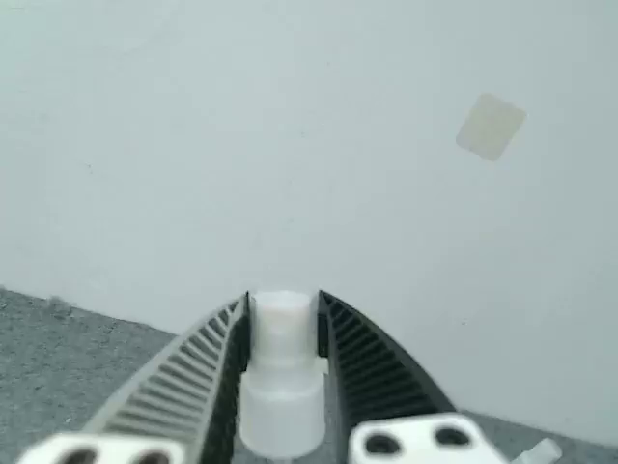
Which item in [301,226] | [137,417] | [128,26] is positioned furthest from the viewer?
[301,226]

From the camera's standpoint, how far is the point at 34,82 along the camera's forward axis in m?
0.416

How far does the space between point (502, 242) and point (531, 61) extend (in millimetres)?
196

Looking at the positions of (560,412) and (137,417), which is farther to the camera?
(560,412)

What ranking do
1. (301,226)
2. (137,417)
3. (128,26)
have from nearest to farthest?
(137,417) → (128,26) → (301,226)

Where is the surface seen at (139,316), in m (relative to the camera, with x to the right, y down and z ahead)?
(-0.199, 0.095, 0.516)

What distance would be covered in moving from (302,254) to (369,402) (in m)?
0.427

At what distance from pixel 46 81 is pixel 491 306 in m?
0.548

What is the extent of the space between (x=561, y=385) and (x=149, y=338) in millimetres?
535

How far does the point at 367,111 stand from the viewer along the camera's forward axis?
0.439 m

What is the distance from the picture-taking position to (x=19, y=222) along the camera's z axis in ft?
1.601

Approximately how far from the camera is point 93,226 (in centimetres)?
49.2

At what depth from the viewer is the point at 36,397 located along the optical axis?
1.206 feet

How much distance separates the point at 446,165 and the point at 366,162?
0.088 meters

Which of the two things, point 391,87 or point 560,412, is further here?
point 560,412

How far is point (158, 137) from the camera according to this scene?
0.451m

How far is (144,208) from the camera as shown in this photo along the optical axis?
48.5cm

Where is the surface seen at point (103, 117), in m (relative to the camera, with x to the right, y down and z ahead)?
(-0.204, -0.118, 0.438)

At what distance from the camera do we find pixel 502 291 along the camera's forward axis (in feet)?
1.756

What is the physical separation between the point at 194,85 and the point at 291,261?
0.712 ft

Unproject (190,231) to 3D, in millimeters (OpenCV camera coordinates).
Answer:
(-133, -5, 495)

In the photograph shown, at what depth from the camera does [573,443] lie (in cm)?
58.9

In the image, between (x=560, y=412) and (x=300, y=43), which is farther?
(x=560, y=412)
